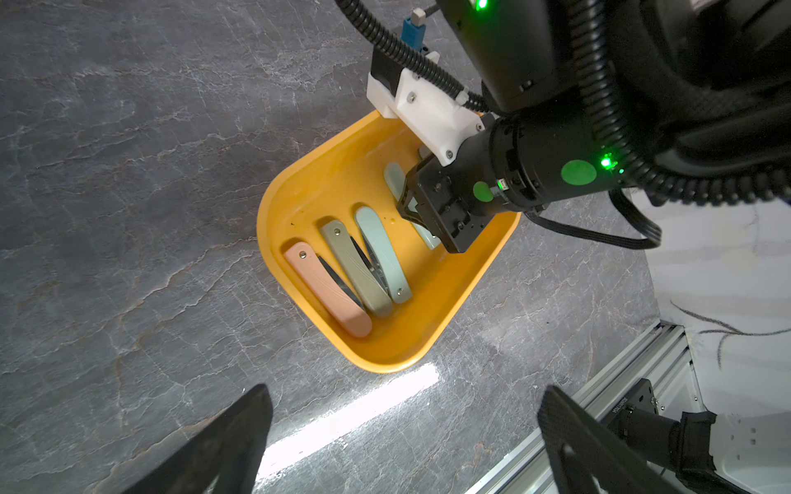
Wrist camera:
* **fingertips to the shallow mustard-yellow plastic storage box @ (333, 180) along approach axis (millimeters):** 202
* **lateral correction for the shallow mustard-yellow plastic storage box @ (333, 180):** left
